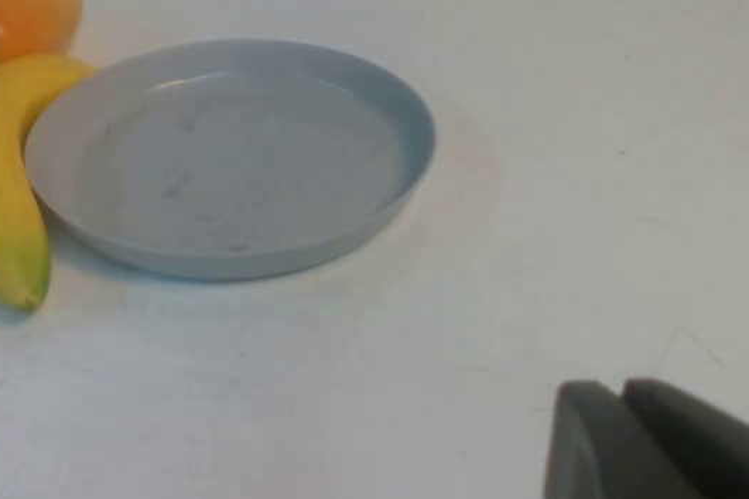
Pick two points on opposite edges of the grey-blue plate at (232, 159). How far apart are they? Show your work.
Real size ≈ 16.5 cm
Edge pixels: (26, 160), (431, 160)
Size in pixels = 431 - 26 = 405 px
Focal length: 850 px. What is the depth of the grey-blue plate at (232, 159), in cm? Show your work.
Distance = focal length * real size / size in pixels = 850 * 16.5 / 405 = 34.6 cm
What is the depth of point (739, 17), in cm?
48.9
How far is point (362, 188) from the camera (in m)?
0.355
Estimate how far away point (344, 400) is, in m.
0.276
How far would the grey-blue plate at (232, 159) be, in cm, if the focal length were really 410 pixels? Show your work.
Distance = focal length * real size / size in pixels = 410 * 16.5 / 405 = 16.7 cm
